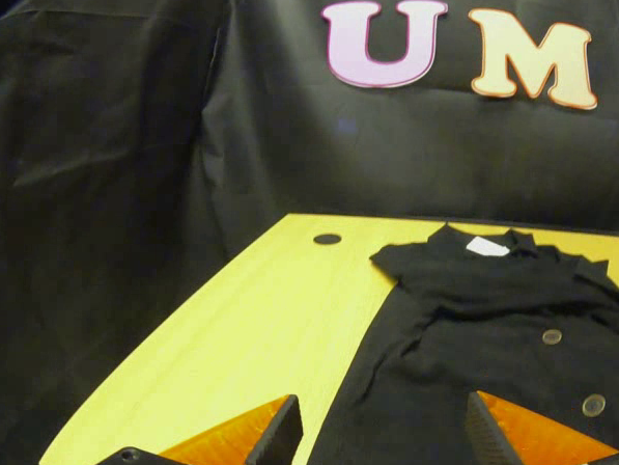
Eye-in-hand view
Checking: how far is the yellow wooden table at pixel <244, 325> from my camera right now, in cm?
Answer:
approximately 34.4 cm
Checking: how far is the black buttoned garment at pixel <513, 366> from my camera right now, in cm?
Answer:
approximately 21.8 cm
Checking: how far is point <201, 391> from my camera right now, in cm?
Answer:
approximately 25.2 cm
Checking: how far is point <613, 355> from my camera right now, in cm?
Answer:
approximately 19.0 cm
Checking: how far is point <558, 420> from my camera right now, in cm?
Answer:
approximately 15.4 cm
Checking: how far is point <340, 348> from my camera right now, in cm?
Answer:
approximately 29.6 cm
